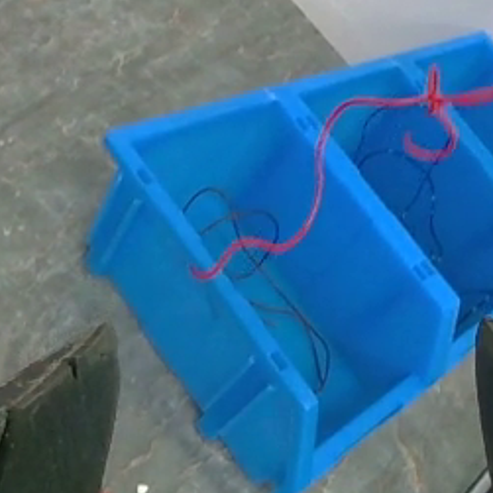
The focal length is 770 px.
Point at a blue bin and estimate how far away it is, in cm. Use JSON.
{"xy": [279, 376], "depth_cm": 42.4}
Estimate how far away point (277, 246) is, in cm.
58.7
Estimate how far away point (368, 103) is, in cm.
65.7
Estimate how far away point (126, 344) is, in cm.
51.5
